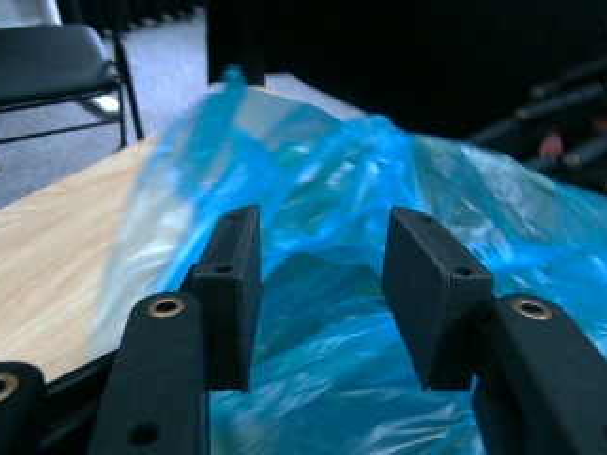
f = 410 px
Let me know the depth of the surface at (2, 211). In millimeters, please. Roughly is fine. Approx. 413 millimeters.
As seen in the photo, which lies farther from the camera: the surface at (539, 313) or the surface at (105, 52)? The surface at (105, 52).
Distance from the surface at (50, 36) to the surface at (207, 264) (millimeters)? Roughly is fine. Approx. 1293 millimeters.
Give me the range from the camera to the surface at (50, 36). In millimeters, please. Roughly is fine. Approx. 1064 millimeters.
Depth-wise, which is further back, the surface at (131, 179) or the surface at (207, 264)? The surface at (131, 179).
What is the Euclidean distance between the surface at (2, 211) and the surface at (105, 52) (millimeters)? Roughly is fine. Approx. 808 millimeters.
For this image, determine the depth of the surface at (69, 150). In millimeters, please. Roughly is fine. Approx. 1419 millimeters.
